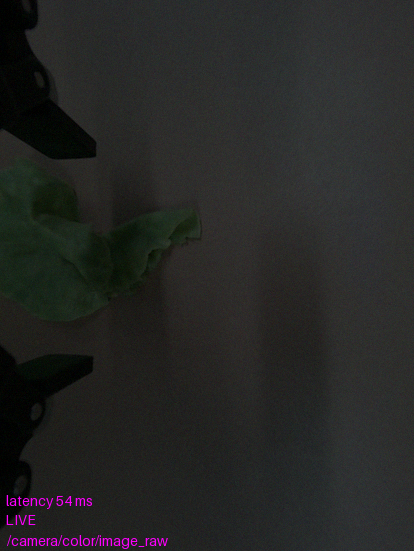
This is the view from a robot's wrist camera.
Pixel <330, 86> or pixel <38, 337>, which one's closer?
pixel <330, 86>
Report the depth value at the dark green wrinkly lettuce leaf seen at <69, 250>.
18.5 cm
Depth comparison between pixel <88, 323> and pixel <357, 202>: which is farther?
pixel <88, 323>
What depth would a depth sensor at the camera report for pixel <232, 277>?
18.0 cm
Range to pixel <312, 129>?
16.8 cm
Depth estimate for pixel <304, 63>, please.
16.9 cm
